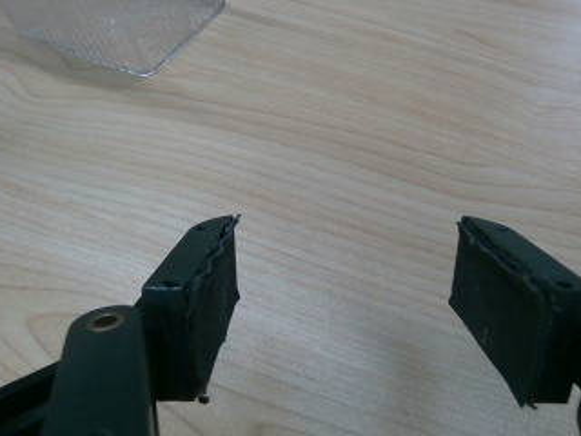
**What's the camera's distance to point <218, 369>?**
0.128 metres.

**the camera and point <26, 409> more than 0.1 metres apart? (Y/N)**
N.

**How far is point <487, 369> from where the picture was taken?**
0.122 metres.

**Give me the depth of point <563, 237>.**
0.145 metres.

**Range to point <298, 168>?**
0.172 metres.

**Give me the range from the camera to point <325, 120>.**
0.186 metres.

